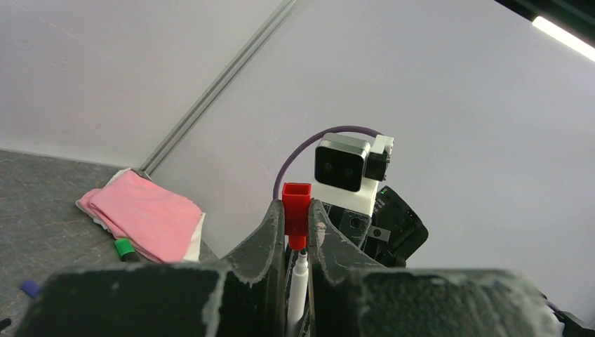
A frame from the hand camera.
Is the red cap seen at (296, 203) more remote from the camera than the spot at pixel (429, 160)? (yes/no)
No
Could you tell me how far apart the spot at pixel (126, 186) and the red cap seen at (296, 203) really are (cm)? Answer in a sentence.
The estimated distance from the red cap seen at (296, 203) to the spot at pixel (126, 186) is 65.3cm.
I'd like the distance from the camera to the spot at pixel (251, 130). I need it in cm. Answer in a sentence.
Seen from the camera, the spot at pixel (251, 130) lies at a depth of 83.3cm.
